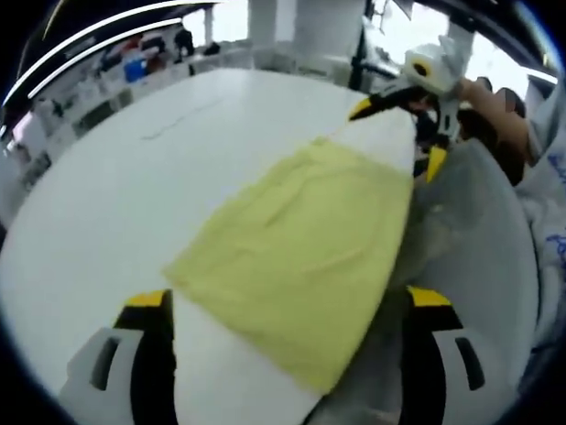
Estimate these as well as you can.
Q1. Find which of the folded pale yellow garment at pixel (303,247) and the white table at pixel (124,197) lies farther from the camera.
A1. the white table

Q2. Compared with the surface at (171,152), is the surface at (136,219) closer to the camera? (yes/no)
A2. yes

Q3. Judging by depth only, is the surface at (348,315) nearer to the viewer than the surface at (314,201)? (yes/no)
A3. yes

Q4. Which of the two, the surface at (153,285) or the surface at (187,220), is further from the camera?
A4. the surface at (187,220)

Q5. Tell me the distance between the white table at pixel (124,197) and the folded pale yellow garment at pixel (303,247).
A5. about 323 millimetres

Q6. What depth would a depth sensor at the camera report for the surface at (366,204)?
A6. about 272 millimetres

